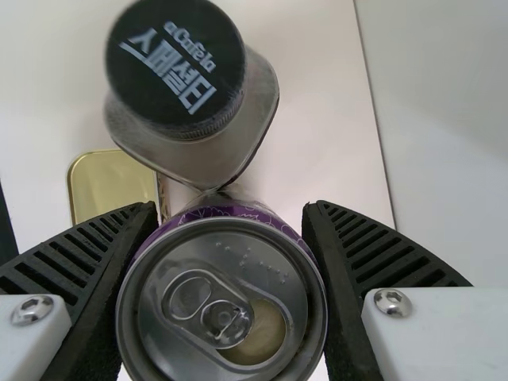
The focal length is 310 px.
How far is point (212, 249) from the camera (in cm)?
8.4
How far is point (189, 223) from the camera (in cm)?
8.3
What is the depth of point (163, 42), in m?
0.083
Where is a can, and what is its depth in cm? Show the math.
Location: (223, 295)
Edges: (122, 286), (323, 286)
Apparent span = 323 - 122 = 201 px
True span ≈ 5.2 cm
Depth = focal length · true span / apparent span = 310 · 5.2 / 201 = 8.0 cm
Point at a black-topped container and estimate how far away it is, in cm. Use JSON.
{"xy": [193, 99], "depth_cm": 8.5}
